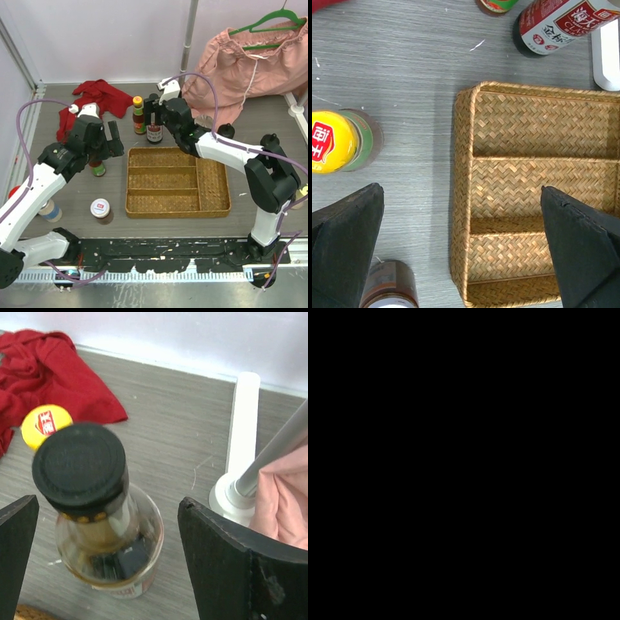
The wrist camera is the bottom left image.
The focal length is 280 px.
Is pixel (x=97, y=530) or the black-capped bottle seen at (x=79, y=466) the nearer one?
the black-capped bottle seen at (x=79, y=466)
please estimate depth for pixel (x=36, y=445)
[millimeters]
161 millimeters
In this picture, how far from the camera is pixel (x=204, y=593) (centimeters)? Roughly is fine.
11 centimeters
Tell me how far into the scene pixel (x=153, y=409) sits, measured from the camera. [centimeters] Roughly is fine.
41 centimeters
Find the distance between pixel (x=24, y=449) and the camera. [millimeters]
373 millimeters
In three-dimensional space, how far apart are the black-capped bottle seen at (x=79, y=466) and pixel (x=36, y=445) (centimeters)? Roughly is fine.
9 centimeters
